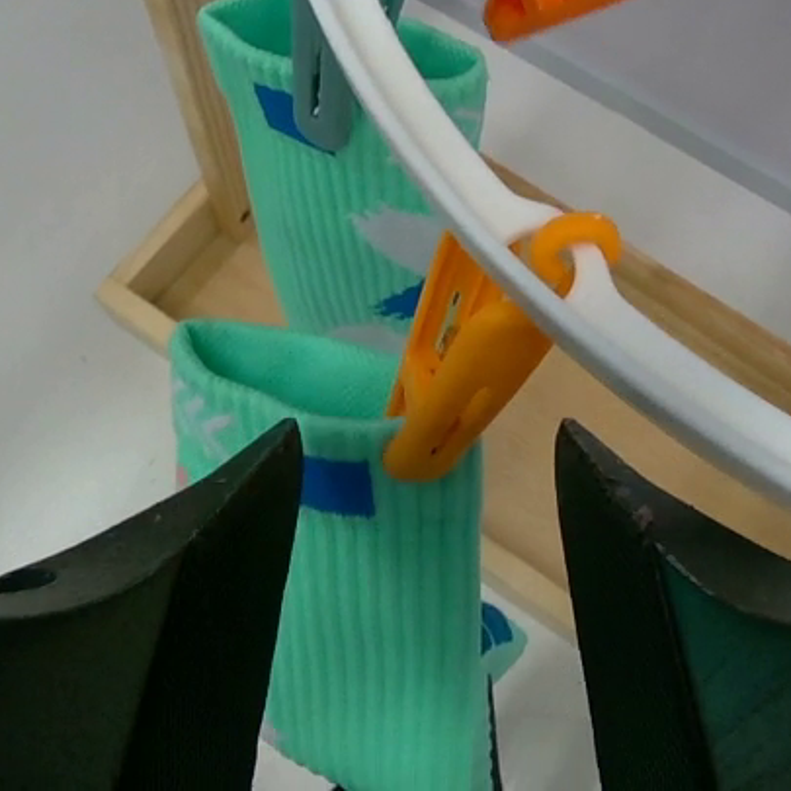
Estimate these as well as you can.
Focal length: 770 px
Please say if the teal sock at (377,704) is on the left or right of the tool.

Left.

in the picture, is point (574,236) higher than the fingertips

Yes.

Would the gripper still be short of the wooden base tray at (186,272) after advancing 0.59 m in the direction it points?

no

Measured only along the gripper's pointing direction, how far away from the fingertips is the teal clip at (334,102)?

Something like 0.074 m.

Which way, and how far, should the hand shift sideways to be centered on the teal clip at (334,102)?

That's 0.022 m left.

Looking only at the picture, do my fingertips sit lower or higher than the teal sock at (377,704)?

The fingertips are higher in the picture.

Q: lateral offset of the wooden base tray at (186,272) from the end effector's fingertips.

Approximately 0.174 m left.

